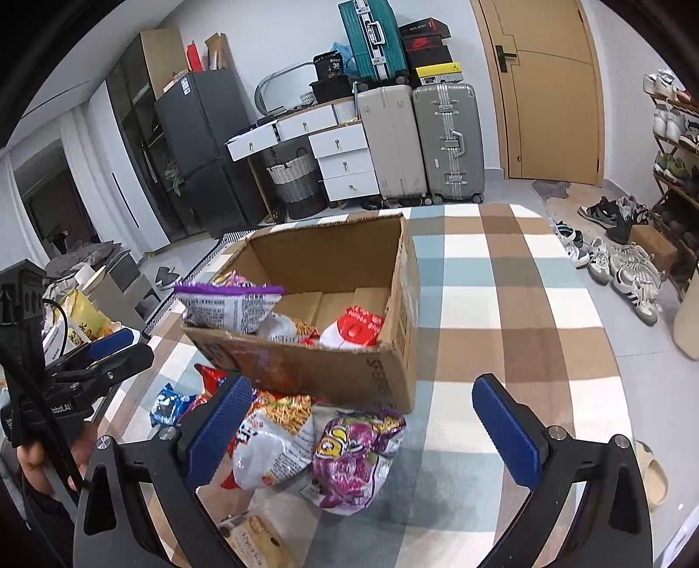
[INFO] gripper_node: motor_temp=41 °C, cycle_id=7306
Prompt: From the camera's point of view, is the white noodle bag at pixel (272, 441) or the red-and-white pouch at pixel (356, 326) farther away?
Response: red-and-white pouch

Prompt: Range to point (462, 520)? [inches] Number only.
Response: 5.2

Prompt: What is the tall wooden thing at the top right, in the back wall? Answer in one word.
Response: Door

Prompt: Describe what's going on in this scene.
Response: Gripper jaws with blue pads reach over a checked tablecloth, where snack bags lie in and around a cardboard carton. Behind it is a room with suitcases, white drawers, a dark fridge and lots of shoes.

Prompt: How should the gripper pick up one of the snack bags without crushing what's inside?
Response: Pinch it lightly by a sealed edge and lift it slowly, so the contents don't get crushed.

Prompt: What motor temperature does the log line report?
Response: 41 °C

